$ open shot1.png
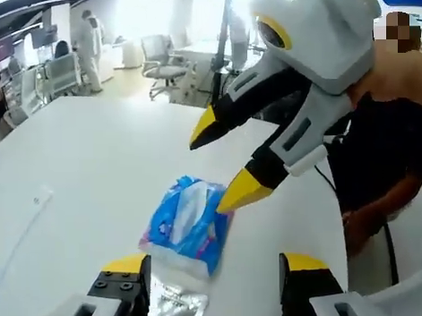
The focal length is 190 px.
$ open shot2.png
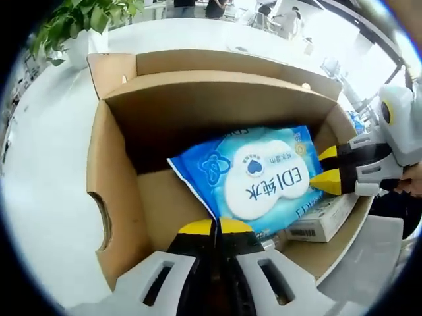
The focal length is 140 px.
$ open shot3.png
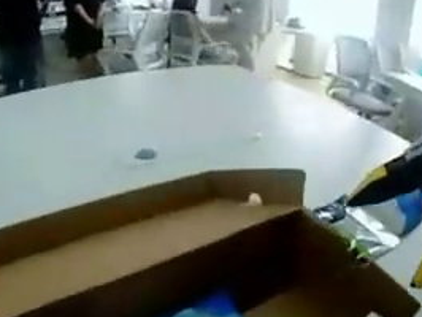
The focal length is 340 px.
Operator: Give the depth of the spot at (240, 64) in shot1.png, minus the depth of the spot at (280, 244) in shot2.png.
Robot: 55.0 centimeters
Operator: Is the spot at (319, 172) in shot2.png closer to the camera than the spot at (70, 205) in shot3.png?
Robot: Yep
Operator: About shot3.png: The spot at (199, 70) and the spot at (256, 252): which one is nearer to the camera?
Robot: The spot at (256, 252)
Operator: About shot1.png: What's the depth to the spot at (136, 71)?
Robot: 367.3 centimeters
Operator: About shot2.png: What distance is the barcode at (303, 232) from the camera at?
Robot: 10.6 centimeters
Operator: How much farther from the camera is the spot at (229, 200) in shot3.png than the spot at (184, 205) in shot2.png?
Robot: 28.9 centimeters
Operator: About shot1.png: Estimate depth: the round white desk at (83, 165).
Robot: 35.5 centimeters
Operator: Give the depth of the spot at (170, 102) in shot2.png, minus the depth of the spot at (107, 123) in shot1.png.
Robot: -40.3 centimeters
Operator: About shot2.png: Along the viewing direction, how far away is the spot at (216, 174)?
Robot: 12.4 centimeters
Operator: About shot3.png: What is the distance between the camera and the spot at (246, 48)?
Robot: 351.9 centimeters
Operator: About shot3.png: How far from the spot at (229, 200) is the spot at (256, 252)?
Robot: 12.4 centimeters
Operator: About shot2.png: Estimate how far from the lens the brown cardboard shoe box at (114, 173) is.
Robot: 7.1 centimeters
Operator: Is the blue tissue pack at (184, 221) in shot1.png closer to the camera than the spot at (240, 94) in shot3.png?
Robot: Yep
